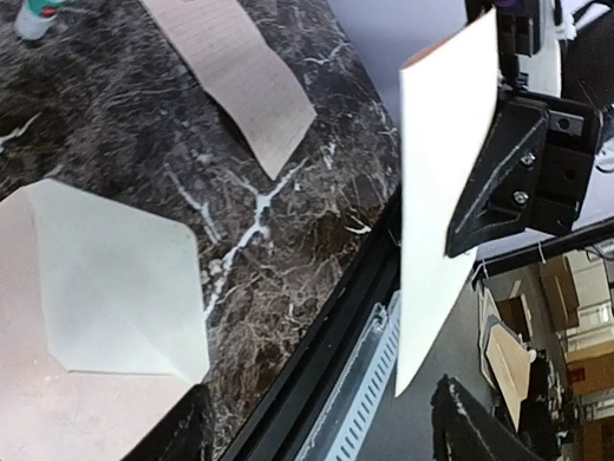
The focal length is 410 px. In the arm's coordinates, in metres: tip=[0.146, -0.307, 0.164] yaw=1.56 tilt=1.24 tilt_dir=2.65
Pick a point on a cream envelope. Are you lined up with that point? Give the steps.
Cream envelope: at (78, 342)
Going straight down, the gripper lands at: (87, 390)
Gap right in the image ≈ -0.008 m
Gap up in the image ≈ 0.025 m
Image right, in the arm's axes = (cos(yaw), sin(yaw)) = (cos(1.56), sin(1.56)) = (0.011, 1.000)
Image up, in the arm's axes = (-sin(yaw), cos(yaw)) = (-1.000, 0.011)
Move = gap right × image right + gap up × image up = -0.008 × (0.011, 1.000) + 0.025 × (-1.000, 0.011) = (-0.025, -0.008) m
New position = tip + move = (0.146, -0.307) + (-0.025, -0.008) = (0.121, -0.315) m
Distance to move = √((-0.025)² + (-0.008)²) = 0.026 m
Lined up (within 0.02 m)? 0.026 ≥ 0.02, so no
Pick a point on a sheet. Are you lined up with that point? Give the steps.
Sheet: at (198, 13)
Going straight down, the gripper lands at: (87, 390)
Gap right in the image ≈ 0.010 m
Gap up in the image ≈ 0.332 m
Image right, in the arm's axes = (cos(yaw), sin(yaw)) = (cos(1.56), sin(1.56)) = (0.011, 1.000)
Image up, in the arm's axes = (-sin(yaw), cos(yaw)) = (-1.000, 0.011)
Move = gap right × image right + gap up × image up = 0.010 × (0.011, 1.000) + 0.332 × (-1.000, 0.011) = (-0.332, 0.014) m
New position = tip + move = (0.146, -0.307) + (-0.332, 0.014) = (-0.186, -0.293) m
Distance to move = √((-0.332)² + 0.014²) = 0.332 m
Lined up (within 0.02 m)? 0.332 ≥ 0.02, so no
